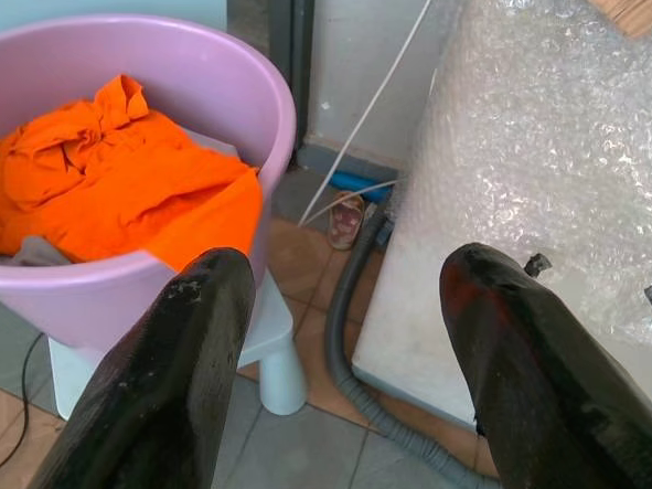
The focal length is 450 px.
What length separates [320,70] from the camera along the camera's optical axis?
98.4 centimetres

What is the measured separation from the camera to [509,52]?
0.282 meters

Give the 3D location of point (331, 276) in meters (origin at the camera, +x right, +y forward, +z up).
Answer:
(0.012, 0.994, -0.070)

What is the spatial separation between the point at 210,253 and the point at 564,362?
0.069 metres

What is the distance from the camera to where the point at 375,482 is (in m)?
0.773

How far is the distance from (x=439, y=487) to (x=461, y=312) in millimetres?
810

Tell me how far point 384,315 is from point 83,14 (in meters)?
0.497

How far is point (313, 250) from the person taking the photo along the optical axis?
3.379ft

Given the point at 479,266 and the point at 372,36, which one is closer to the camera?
the point at 479,266

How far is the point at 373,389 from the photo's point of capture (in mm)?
847

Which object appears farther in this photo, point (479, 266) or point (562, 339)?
point (479, 266)

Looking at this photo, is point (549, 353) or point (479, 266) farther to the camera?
point (479, 266)

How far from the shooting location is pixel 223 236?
28.9 cm

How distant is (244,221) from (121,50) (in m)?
0.300

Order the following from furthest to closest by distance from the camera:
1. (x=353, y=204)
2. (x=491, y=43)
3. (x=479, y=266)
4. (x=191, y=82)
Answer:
(x=353, y=204)
(x=191, y=82)
(x=491, y=43)
(x=479, y=266)

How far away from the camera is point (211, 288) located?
76 mm

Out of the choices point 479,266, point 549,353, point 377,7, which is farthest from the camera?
point 377,7

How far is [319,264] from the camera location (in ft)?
3.307

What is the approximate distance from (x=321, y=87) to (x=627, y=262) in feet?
2.664

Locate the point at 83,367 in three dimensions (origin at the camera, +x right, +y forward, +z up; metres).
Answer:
(-0.288, 0.523, -0.145)

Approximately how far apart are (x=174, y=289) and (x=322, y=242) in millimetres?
970

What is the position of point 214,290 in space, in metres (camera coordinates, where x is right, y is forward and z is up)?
(-0.019, 0.076, -0.008)

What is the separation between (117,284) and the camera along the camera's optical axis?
0.271 metres
